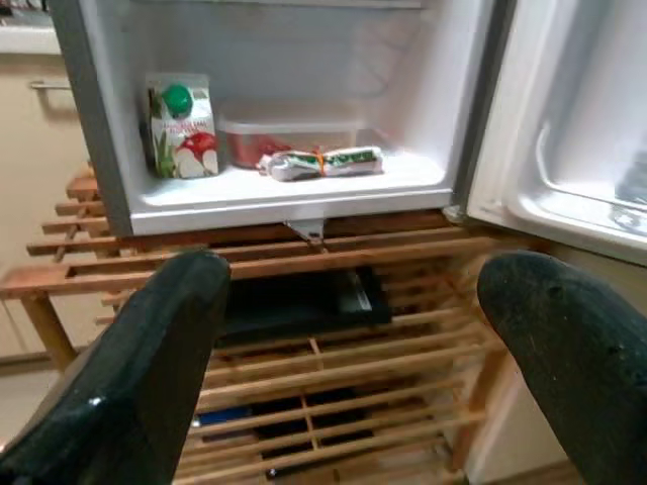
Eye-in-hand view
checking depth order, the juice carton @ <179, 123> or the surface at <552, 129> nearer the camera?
Should be the surface at <552, 129>.
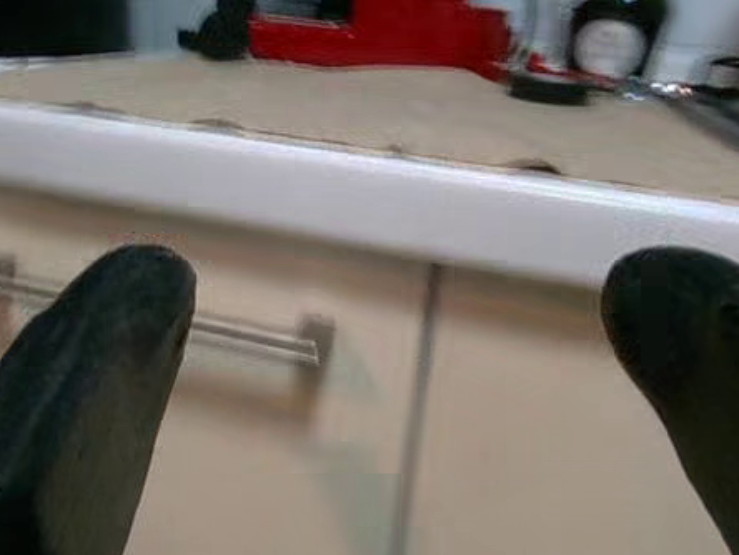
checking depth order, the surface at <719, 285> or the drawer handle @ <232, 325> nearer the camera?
Should be the surface at <719, 285>.
